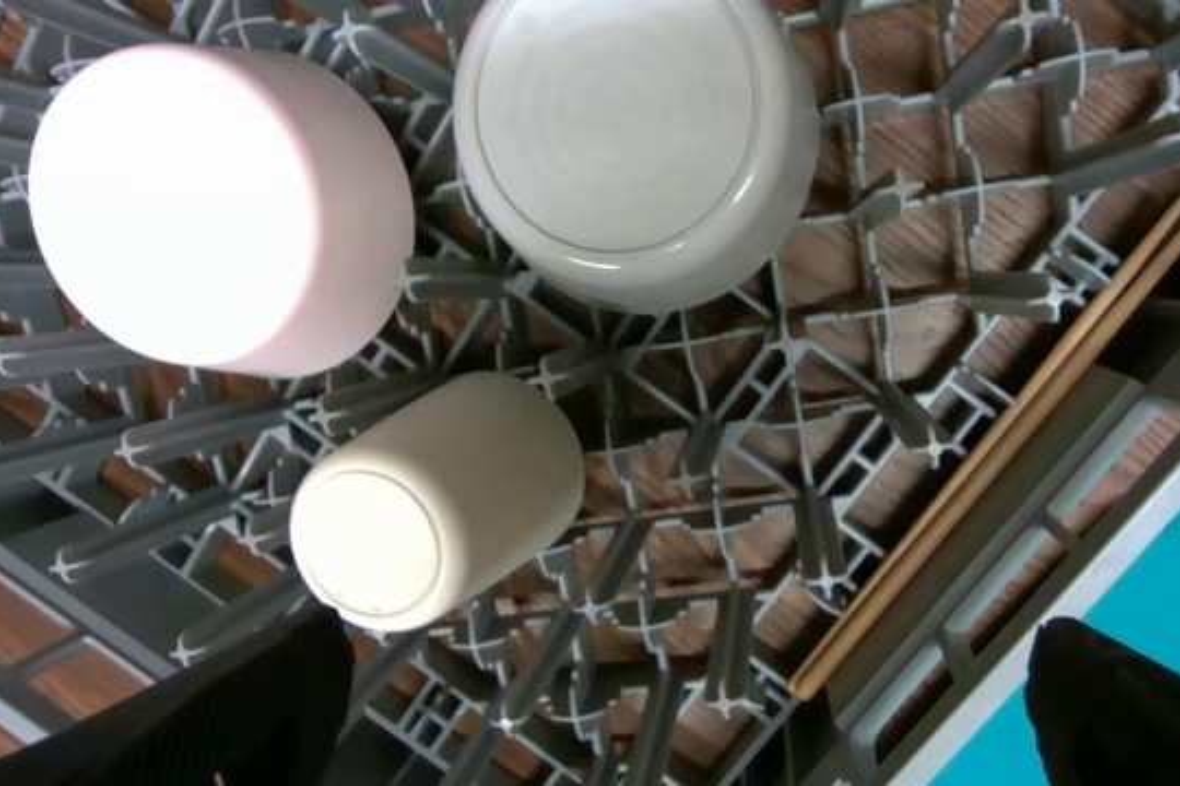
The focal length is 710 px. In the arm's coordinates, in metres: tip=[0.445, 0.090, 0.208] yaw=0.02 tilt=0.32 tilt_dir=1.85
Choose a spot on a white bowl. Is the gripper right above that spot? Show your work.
White bowl: at (634, 99)
Where the gripper would land: (732, 408)
Offset right in the image: about -0.026 m
Offset up in the image: about 0.101 m
Image right, in the arm's axes = (cos(yaw), sin(yaw)) = (cos(0.02), sin(0.02)) = (1.000, 0.020)
Image up, in the arm's axes = (-sin(yaw), cos(yaw)) = (-0.020, 1.000)
Move = offset right * image right + offset up * image up = -0.026 * (1.000, 0.020) + 0.101 * (-0.020, 1.000) = (-0.028, 0.100) m
Target = tip + move = (0.445, 0.090) + (-0.028, 0.100) = (0.417, 0.190) m
Distance to move = sqrt((-0.028)^2 + 0.100^2) = 0.104 m
Lined up (within 0.02 m)? 0.104 >= 0.02, so no
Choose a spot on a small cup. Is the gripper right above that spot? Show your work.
Small cup: at (444, 494)
Where the gripper would land: (732, 408)
Offset right in the image: about -0.078 m
Offset up in the image: about -0.010 m
Image right, in the arm's axes = (cos(yaw), sin(yaw)) = (cos(0.02), sin(0.02)) = (1.000, 0.020)
Image up, in the arm's axes = (-sin(yaw), cos(yaw)) = (-0.020, 1.000)
Move = offset right * image right + offset up * image up = -0.078 * (1.000, 0.020) + (-0.010) * (-0.020, 1.000) = (-0.078, -0.012) m
Target = tip + move = (0.445, 0.090) + (-0.078, -0.012) = (0.367, 0.078) m
Distance to move = sqrt((-0.078)^2 + (-0.012)^2) = 0.079 m
Lined up (within 0.02 m)? 0.079 >= 0.02, so no
